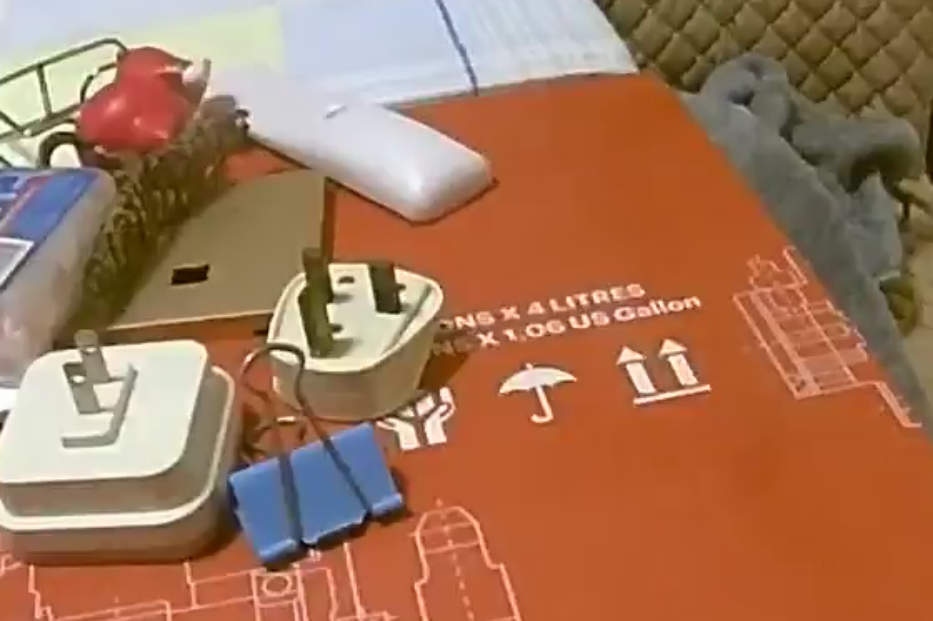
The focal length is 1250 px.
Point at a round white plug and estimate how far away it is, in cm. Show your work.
Pixel: (355, 333)
Opposite edges: (272, 314), (426, 365)
Apparent size = √((426 - 272)² + (365 - 314)²) = 162 px
Real size ≈ 4.8 cm
Distance = focal length × real size / apparent size = 1250 × 4.8 / 162 = 37.0 cm
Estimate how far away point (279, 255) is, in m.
0.414
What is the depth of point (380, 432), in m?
0.355
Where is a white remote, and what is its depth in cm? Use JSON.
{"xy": [377, 158], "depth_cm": 43.8}
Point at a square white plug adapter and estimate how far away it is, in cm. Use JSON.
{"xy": [114, 450], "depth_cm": 32.1}
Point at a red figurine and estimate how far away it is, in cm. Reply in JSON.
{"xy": [139, 100], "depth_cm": 44.9}
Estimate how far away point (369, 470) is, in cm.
33.0
